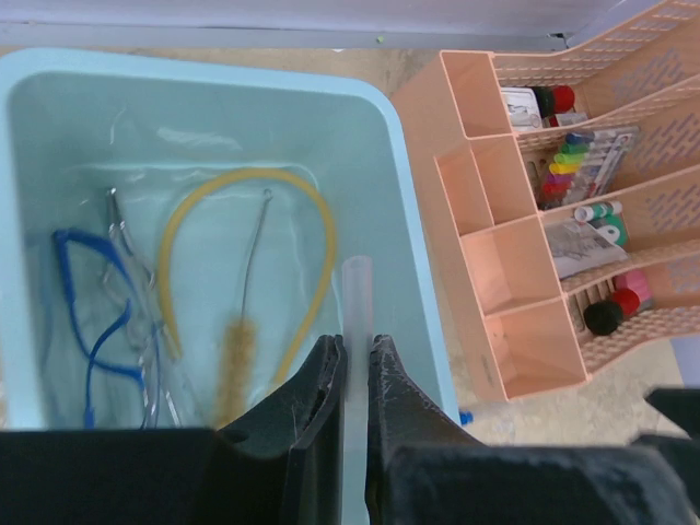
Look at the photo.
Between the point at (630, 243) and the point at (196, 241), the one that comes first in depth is the point at (196, 241).
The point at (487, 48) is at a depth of 580 mm.
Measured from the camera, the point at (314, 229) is 411 mm away.
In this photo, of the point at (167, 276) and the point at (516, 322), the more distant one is the point at (516, 322).
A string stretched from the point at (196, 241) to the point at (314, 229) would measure 97 mm.
